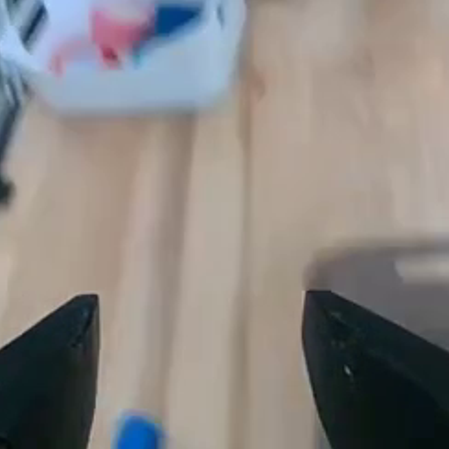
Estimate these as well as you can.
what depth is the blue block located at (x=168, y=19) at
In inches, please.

19.9 inches

